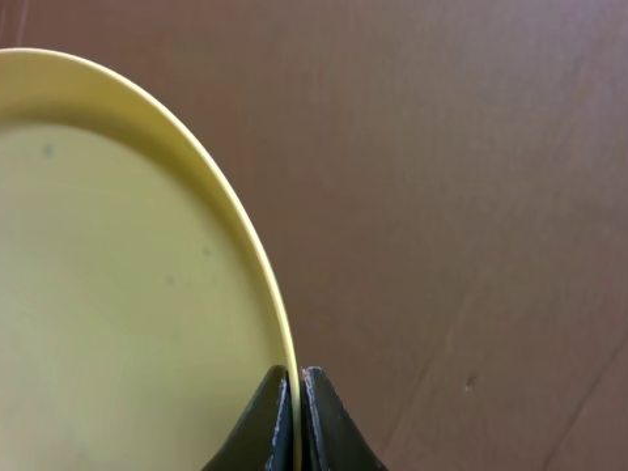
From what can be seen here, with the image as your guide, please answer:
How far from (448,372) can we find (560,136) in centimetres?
25.0

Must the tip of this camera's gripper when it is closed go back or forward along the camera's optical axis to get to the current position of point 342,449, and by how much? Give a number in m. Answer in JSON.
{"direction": "back", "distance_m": 0.036}

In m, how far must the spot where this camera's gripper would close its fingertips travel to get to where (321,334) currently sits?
0.387

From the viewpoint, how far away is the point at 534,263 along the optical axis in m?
0.408

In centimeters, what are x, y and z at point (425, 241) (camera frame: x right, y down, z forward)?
(11.1, 0.6, 43.0)

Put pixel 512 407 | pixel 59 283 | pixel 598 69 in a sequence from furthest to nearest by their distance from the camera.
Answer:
pixel 512 407 → pixel 598 69 → pixel 59 283

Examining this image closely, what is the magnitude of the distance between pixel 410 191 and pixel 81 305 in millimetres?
348

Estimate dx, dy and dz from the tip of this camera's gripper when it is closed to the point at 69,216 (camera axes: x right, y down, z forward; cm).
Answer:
(-7.2, -4.0, 3.4)

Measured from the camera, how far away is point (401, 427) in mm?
465

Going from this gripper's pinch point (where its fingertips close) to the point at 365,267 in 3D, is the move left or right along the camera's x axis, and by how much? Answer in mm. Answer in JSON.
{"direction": "right", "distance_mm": 58}

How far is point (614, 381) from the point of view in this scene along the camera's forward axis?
0.405 m

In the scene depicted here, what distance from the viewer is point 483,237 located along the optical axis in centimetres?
41.6

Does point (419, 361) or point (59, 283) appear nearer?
point (59, 283)

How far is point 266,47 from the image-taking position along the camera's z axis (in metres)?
0.445

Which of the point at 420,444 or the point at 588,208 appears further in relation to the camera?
the point at 420,444

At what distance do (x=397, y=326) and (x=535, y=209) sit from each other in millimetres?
175

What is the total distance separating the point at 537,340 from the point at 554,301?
42mm

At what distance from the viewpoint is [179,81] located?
0.476 m

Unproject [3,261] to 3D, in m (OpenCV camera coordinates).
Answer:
(-0.103, 0.008, 0.136)

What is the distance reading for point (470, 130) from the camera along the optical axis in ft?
1.330

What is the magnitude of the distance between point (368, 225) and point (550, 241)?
0.169m

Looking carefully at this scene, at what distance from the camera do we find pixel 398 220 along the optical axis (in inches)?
17.10

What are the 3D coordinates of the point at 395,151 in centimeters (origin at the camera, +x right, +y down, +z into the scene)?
(8.1, -8.4, 42.6)

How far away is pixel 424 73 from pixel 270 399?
39.8cm

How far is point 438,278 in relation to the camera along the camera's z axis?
432 millimetres

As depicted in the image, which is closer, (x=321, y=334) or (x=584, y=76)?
(x=584, y=76)

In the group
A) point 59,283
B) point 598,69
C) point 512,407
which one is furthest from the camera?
point 512,407
